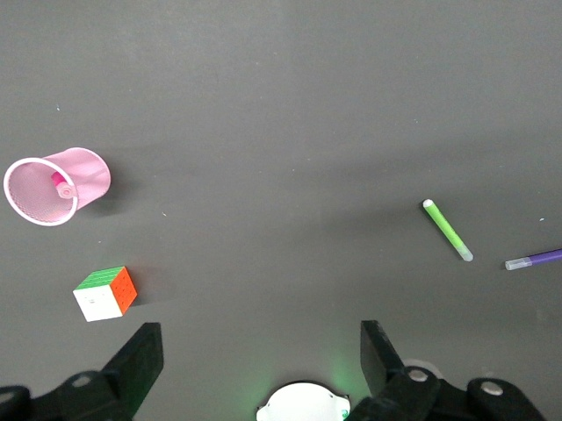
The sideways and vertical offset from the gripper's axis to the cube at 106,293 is 26.4 centimetres left and 9.1 centimetres down.
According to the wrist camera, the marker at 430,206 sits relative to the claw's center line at 4.3 centimetres up.
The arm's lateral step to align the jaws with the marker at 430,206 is 23.5 centimetres right.
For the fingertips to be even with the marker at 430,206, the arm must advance 36.3 centimetres.
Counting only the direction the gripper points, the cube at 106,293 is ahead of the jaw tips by 35.1 centimetres.
